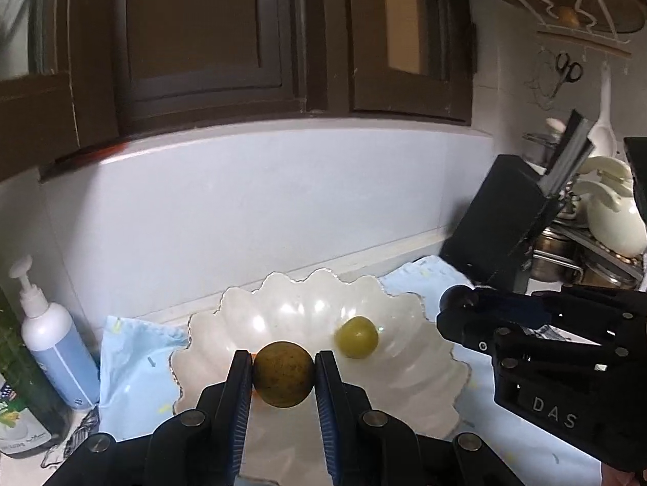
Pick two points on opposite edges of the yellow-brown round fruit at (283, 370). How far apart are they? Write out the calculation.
Real span ≈ 2.6 cm
Opposite edges: (283, 341), (283, 407)
Span in the image = 407 − 341 = 66 px
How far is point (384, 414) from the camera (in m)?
0.079
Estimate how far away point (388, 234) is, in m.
0.483
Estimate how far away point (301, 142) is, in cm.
34.2
